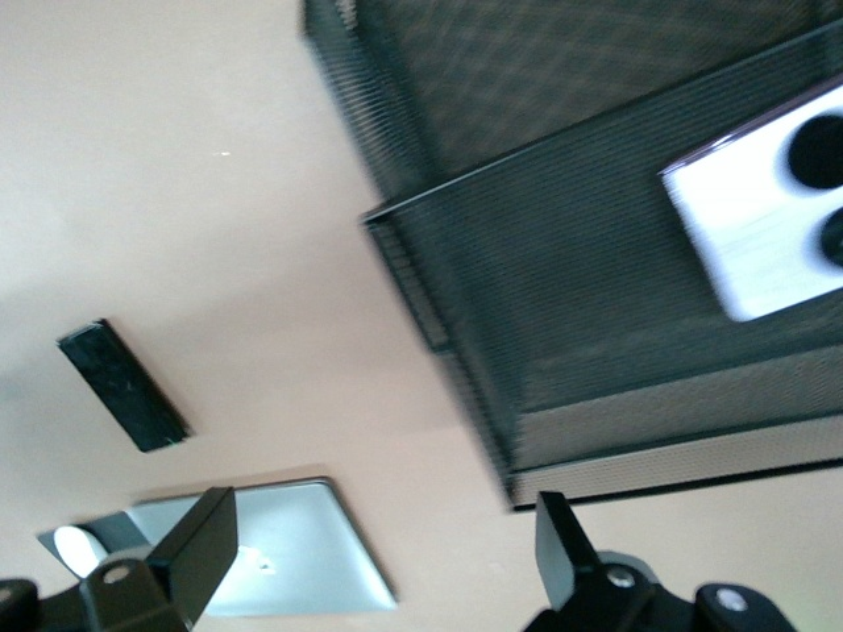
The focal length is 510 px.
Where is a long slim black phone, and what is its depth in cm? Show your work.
Location: (121, 386)
Opposite edges: (79, 329), (170, 445)
Size in the image = √((170 − 79)² + (445 − 329)²) = 147 px
True size ≈ 15.9 cm
Distance from the camera = focal length × true size ÷ size in the image = 510 × 15.9 ÷ 147 = 55.2 cm
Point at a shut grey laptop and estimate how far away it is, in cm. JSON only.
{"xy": [283, 553], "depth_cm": 62.6}
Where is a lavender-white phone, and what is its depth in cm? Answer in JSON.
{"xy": [769, 217], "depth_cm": 21.1}
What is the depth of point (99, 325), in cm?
52.0
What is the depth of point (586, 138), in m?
0.222
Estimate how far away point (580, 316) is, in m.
0.400
